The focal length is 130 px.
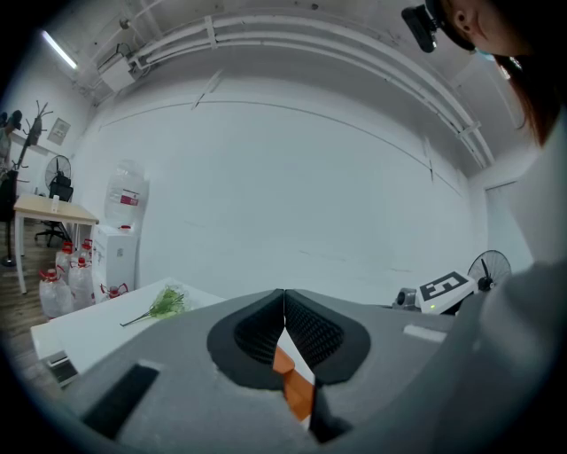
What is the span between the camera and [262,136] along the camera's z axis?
88.8cm

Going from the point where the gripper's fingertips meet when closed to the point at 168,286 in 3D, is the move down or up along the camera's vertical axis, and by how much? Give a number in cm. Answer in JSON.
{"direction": "down", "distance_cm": 19.0}

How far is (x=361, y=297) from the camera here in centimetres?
82.3

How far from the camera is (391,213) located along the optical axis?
885mm

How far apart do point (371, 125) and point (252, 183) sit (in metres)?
1.223

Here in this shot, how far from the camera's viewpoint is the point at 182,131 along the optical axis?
86.8 cm

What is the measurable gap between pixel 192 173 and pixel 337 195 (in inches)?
41.82

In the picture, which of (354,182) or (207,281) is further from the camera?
(354,182)

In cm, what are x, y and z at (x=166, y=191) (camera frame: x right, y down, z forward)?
(-90.6, -26.3, 82.4)

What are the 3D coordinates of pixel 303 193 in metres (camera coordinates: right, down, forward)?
(0.126, -0.206, 0.863)

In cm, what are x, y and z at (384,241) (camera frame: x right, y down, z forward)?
(75.5, 12.5, 86.5)

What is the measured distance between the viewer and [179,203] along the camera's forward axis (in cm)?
82.2

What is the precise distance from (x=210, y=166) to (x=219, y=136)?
272 mm

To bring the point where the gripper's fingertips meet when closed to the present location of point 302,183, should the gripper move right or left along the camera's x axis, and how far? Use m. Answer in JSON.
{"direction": "right", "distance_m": 0.114}

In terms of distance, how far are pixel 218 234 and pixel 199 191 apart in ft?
1.105

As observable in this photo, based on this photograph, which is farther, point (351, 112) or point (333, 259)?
point (351, 112)

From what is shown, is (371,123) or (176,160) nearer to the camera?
(176,160)

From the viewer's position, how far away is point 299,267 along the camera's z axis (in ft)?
2.698

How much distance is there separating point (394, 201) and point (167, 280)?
1.645 metres

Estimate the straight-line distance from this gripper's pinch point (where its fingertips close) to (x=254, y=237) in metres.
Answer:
0.743

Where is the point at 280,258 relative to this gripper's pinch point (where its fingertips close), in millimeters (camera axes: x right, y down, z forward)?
(-33, 156, 712)

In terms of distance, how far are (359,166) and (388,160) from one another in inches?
13.81

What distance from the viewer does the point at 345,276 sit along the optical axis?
83.1 cm

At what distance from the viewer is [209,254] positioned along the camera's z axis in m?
0.805

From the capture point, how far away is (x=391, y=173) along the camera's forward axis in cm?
91.5
